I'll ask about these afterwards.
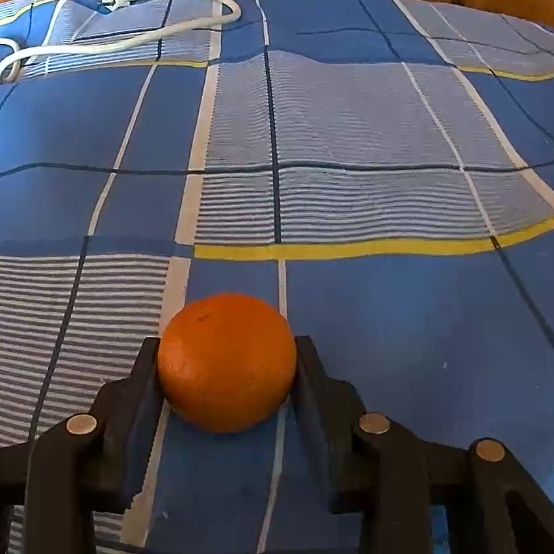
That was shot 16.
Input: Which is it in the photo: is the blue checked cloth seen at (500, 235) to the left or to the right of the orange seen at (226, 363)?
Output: right
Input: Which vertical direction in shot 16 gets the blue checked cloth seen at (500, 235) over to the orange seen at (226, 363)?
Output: down
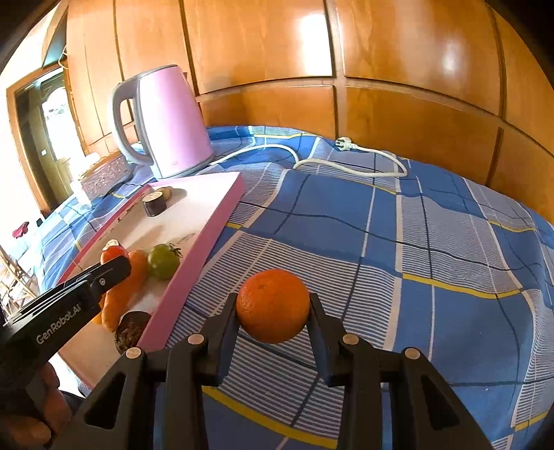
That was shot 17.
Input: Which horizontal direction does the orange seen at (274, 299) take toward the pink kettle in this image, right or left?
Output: left
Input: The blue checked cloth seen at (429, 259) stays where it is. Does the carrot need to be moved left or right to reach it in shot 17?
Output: right
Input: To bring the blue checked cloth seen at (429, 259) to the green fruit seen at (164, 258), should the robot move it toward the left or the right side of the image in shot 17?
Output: left
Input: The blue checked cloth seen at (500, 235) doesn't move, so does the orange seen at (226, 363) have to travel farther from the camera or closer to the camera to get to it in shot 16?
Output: farther
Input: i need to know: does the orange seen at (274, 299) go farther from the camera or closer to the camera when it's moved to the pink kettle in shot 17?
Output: farther
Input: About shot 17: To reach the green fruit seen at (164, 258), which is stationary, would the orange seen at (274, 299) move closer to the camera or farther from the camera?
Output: farther
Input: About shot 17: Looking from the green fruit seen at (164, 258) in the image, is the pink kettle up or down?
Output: up
